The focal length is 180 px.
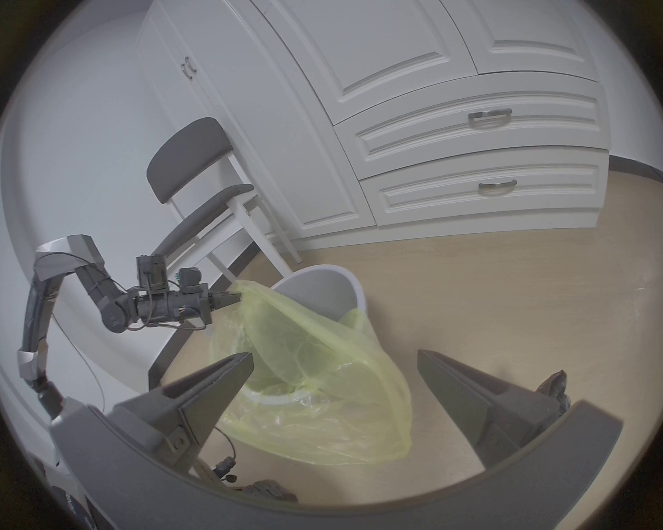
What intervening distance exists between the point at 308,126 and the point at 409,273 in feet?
1.785

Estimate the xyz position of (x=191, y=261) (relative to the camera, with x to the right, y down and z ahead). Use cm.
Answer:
(-35.1, -1.0, 37.9)

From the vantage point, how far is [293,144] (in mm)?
525

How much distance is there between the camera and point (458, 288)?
1.294 feet

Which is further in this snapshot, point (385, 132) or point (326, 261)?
point (326, 261)

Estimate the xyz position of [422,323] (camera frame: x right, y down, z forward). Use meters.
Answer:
(0.214, 0.136, 0.382)

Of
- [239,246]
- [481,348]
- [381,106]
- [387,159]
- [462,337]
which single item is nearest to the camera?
[481,348]

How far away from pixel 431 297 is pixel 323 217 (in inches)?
19.78

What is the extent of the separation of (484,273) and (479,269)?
20 mm

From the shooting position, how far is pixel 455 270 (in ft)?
1.428

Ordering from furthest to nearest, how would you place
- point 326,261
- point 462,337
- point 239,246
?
point 239,246, point 326,261, point 462,337

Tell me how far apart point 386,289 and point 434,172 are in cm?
35.9

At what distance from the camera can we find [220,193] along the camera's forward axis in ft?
1.115

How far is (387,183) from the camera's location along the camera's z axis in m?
0.504

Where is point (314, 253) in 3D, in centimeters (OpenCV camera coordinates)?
(-8.4, -5.9, 88.8)

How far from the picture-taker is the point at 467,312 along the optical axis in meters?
0.341

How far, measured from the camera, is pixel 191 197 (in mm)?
834

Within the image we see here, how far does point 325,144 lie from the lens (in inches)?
19.19

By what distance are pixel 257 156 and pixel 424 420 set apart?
0.929 metres

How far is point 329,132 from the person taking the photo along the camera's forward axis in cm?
45.4

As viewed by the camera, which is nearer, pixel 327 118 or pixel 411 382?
pixel 411 382

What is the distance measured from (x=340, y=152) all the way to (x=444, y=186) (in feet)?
1.054

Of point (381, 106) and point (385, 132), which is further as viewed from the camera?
point (385, 132)
